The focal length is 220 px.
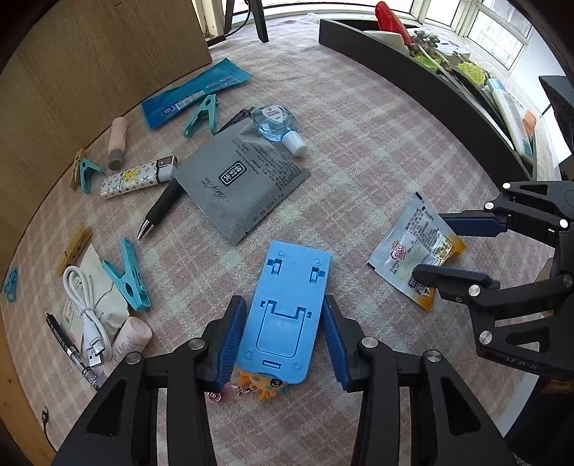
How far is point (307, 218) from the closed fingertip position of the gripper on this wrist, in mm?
55

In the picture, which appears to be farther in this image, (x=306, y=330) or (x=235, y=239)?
(x=235, y=239)

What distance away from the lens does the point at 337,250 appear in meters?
0.138

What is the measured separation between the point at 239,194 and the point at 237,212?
12mm

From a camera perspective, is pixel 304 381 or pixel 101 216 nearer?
pixel 304 381

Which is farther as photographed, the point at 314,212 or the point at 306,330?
the point at 314,212

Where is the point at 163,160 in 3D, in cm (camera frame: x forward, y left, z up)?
(14.9, 9.6, 6.7)

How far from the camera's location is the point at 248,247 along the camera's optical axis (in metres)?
0.138

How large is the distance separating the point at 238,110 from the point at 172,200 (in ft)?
0.350

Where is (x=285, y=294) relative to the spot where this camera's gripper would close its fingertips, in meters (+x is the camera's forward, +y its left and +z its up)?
(-0.015, -0.001, 0.008)

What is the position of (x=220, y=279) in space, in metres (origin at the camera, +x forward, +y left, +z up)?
(0.133, 0.039, -0.023)

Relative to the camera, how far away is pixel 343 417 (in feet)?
0.346

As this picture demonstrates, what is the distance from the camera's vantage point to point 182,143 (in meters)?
0.165

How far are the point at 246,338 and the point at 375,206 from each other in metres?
0.121

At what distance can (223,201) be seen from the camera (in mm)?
136

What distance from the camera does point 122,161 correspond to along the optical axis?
0.536 feet

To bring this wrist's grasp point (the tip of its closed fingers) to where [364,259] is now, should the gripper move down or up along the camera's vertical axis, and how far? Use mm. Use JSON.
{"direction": "up", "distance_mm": 24}

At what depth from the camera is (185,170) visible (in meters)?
0.141

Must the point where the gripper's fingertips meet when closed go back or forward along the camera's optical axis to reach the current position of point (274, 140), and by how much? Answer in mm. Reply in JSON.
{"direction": "forward", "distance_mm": 25}

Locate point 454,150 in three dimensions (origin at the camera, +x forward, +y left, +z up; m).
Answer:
(0.168, -0.183, 0.099)

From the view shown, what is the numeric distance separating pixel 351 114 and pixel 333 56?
13.8 cm

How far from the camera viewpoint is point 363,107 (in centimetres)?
17.9

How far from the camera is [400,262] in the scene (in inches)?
5.24

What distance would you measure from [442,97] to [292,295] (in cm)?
25.9

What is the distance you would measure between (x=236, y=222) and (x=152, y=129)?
15.1cm
